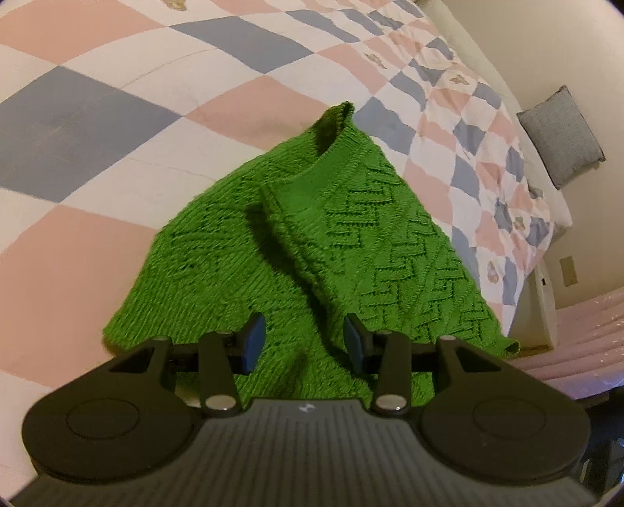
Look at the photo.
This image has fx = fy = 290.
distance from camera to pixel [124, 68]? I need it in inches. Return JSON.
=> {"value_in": 7.6}
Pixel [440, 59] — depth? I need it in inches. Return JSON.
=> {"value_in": 32.3}
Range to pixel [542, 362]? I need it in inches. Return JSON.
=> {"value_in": 34.9}
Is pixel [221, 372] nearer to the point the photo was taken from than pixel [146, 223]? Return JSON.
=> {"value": true}
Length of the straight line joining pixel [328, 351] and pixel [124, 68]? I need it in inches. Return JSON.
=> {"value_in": 12.1}
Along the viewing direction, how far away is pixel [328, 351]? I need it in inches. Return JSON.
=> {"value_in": 8.0}
